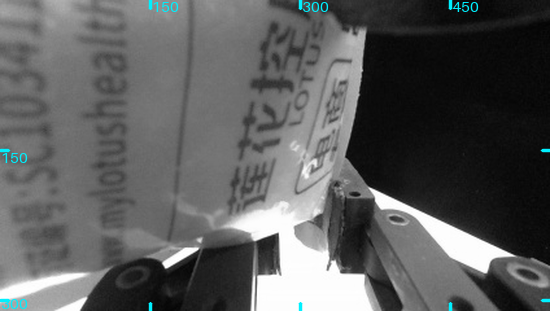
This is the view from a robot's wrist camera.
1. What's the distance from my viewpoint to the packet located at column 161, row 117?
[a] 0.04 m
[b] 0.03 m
a
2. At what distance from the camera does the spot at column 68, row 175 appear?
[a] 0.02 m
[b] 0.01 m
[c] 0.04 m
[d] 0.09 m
c
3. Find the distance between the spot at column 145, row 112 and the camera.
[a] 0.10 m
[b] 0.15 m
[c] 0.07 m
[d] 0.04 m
d
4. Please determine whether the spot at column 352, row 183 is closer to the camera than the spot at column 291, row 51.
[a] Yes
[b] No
b
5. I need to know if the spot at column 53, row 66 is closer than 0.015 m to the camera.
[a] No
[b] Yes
a
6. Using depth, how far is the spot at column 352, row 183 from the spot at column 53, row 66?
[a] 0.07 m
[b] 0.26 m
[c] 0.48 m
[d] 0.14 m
a
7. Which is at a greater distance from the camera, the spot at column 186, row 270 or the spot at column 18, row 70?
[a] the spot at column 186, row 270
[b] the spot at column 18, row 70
a
